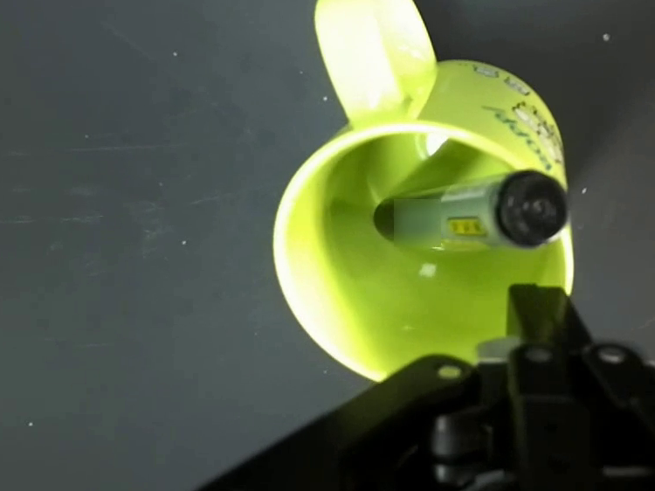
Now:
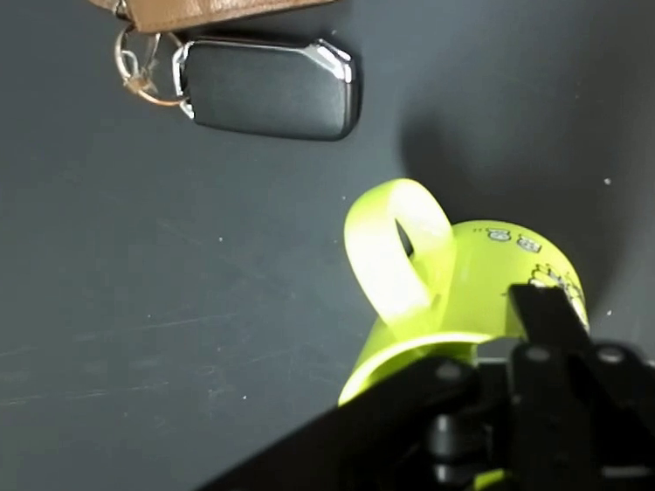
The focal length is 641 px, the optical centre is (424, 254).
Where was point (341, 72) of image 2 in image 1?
out of view
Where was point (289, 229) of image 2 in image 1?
[253, 51]
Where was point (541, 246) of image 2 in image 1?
[528, 92]
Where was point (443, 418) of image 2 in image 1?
on the gripper
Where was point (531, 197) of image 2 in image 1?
[524, 47]
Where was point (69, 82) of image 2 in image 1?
out of view
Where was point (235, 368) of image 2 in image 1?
[177, 208]
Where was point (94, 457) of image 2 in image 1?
[14, 292]
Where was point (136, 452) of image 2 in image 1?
[60, 291]
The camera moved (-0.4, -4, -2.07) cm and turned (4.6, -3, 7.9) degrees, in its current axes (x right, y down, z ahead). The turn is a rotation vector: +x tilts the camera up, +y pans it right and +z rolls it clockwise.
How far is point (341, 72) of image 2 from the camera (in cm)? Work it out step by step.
In image 1: out of view, so can't triangulate
Depth by eye ~ 24.3 cm
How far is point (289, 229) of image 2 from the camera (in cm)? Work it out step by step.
In image 1: (253, 51)
Lens distortion: small
Without the rotation = (253, 51) rotated by (-4.6, 3, -7.9) degrees = (270, 131)
Disparity in y = 131 - 229 = -98 px
Pixels from centre = 131 - 254 = -123 px
Depth = (focal length * move down - pixels from centre * move ahead) / disparity = (641 * (-4) - (-123) * (-2.07)) / (-98) = (-2564 - 254.61) / (-98) = -2818.61 / (-98) = 28.8 cm
